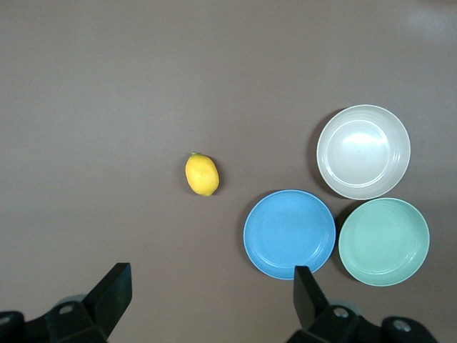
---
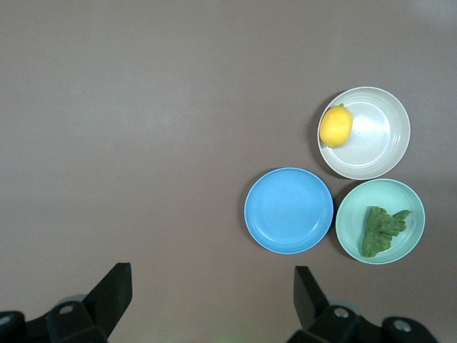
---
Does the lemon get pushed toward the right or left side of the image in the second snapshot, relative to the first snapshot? right
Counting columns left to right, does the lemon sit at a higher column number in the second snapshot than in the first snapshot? yes
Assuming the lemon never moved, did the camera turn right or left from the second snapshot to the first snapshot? right
